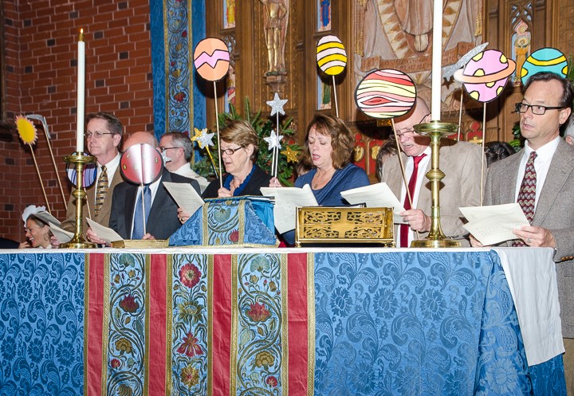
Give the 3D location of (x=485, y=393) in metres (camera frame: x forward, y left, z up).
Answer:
(2.12, -0.60, -0.59)

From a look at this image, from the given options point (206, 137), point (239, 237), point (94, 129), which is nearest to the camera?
point (239, 237)

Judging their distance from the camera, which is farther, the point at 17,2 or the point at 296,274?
the point at 17,2

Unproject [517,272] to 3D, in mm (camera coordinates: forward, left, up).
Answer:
(2240, -741, -240)

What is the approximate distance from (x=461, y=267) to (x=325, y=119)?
1.59m

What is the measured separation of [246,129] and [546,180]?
1581 mm

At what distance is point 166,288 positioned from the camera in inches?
102

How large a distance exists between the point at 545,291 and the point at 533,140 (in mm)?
934

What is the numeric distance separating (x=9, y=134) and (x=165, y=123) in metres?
1.84

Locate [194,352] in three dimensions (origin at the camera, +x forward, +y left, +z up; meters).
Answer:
(2.50, 0.33, -0.55)

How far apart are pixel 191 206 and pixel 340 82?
119 inches

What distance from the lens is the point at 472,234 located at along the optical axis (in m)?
2.58

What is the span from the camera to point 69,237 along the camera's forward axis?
3367mm

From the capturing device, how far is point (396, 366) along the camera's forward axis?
88.4 inches

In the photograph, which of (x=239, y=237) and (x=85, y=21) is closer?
(x=239, y=237)

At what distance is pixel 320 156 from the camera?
12.0ft

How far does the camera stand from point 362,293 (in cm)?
231

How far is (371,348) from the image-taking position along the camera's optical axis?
2.27 meters

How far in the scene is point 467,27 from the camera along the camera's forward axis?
5289mm

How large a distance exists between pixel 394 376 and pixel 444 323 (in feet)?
0.77

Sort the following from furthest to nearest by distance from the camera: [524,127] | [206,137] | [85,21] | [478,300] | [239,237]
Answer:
[85,21] > [206,137] > [524,127] > [239,237] > [478,300]

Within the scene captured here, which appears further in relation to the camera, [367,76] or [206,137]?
[206,137]

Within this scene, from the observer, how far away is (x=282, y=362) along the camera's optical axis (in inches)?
93.5
